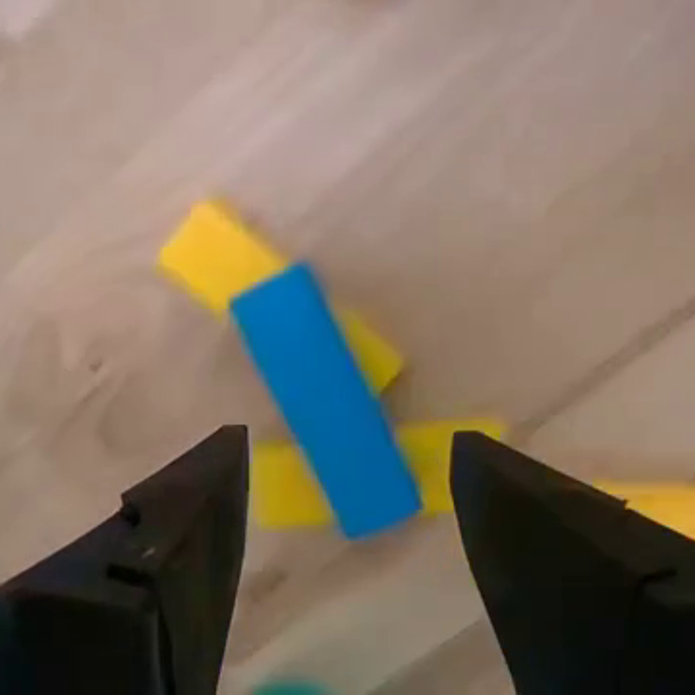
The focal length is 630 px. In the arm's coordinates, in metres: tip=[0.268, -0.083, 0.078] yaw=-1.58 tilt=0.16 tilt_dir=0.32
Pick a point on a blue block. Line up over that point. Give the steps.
Blue block: at (325, 402)
Going straight down, the gripper lands at: (338, 371)
Error right in the image ~ -0.004 m
Error up in the image ~ -0.009 m
Image right, in the arm's axes = (cos(yaw), sin(yaw)) = (cos(-1.58), sin(-1.58)) = (-0.009, -1.000)
Image up, in the arm's axes = (-sin(yaw), cos(yaw)) = (1.000, -0.009)
Move = error right * image right + error up * image up = -0.004 * (-0.009, -1.000) + (-0.009) * (1.000, -0.009) = (-0.009, 0.004) m
Goal = tip + move = (0.268, -0.083) + (-0.009, 0.004) = (0.259, -0.079) m
Distance to move = sqrt((-0.009)**2 + 0.004**2) = 0.010 m
Lined up before the move (within 0.02 m)? 0.010 < 0.02, so yes
